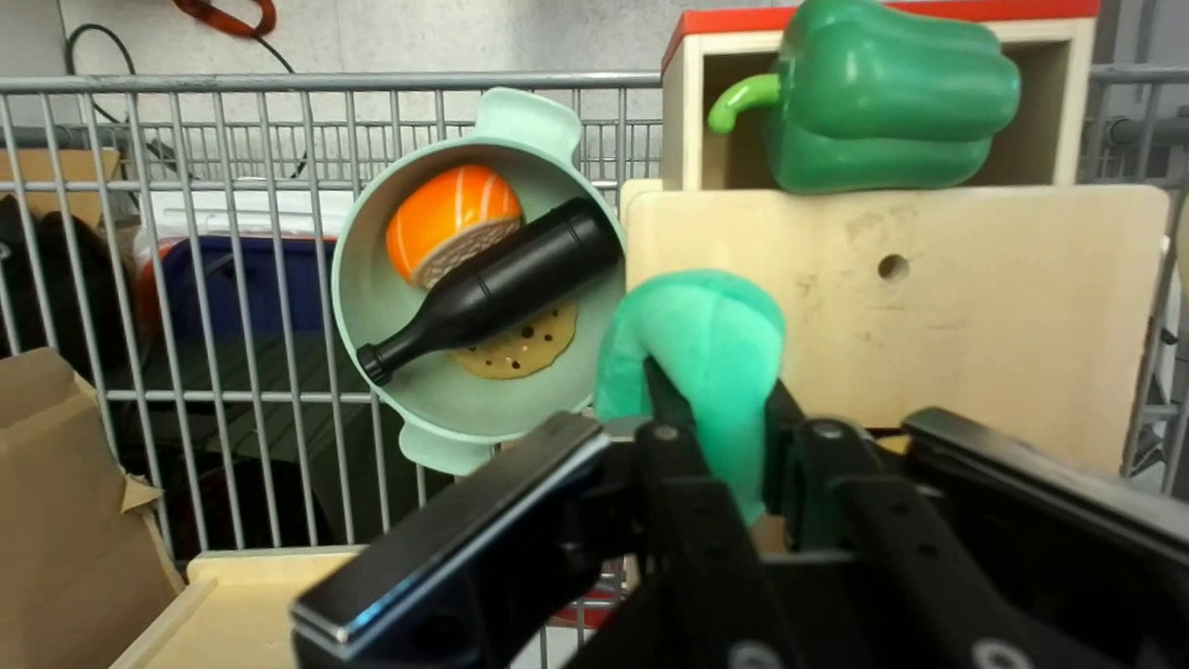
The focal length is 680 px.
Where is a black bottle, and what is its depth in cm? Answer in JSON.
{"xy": [501, 285], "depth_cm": 25.9}
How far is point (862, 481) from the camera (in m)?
0.103
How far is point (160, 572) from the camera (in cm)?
35.7
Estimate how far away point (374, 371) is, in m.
0.258
